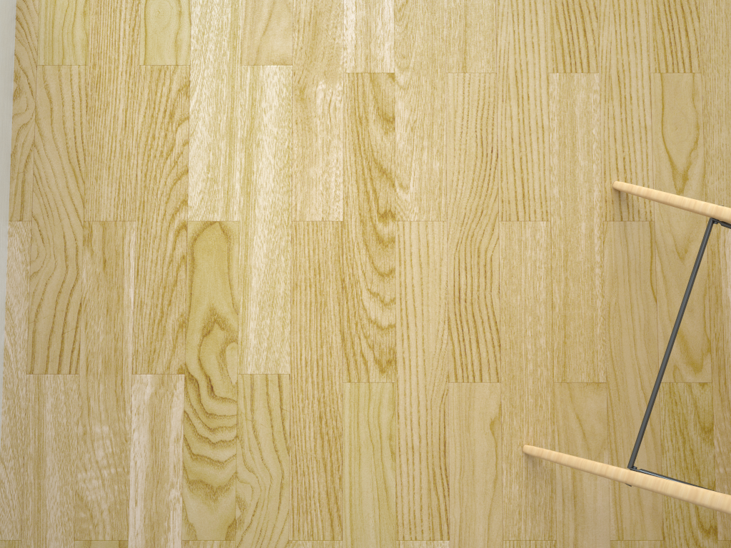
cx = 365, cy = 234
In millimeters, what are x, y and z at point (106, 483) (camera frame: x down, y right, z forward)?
(356, -371, 903)

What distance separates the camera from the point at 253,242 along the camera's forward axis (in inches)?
36.4

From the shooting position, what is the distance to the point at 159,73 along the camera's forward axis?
941 millimetres

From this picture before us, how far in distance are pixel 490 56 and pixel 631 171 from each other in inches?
10.6

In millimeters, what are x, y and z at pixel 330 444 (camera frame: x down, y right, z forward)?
(302, -51, 907)

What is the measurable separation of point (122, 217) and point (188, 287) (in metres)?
0.14

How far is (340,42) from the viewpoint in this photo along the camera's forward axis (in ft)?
3.09

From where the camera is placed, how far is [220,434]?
0.91 metres

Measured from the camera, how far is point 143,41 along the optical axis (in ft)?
3.10

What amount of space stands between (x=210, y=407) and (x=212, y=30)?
556 mm

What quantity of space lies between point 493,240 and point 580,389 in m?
0.25

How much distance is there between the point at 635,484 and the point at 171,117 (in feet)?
2.53

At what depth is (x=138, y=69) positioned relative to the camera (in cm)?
94

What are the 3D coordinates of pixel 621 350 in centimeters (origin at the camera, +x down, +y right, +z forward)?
(17, 37, 91)

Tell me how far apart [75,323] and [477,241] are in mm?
597

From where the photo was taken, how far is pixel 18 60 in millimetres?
941

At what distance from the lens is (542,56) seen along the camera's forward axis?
3.09 ft

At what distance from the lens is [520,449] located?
2.97 ft
